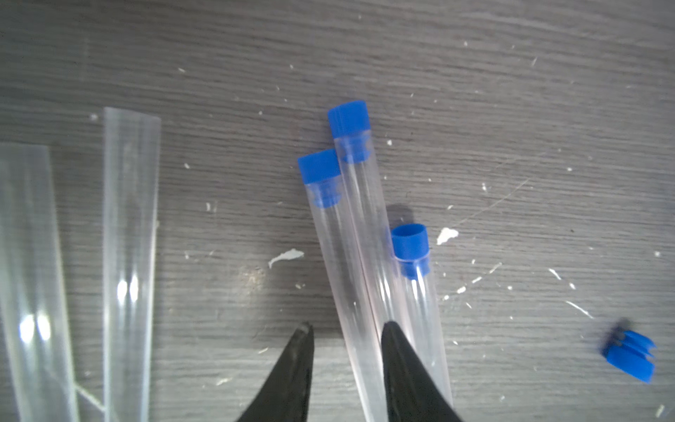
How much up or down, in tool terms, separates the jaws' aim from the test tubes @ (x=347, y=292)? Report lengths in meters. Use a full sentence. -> In the tool frame, the up-or-down offset from the tool line to the test tubes @ (x=347, y=292) is 0.005 m up.
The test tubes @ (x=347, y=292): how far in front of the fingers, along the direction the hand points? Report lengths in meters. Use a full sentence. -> Along where the gripper points, the separation between its tips and the test tubes @ (x=347, y=292) is 0.018 m.
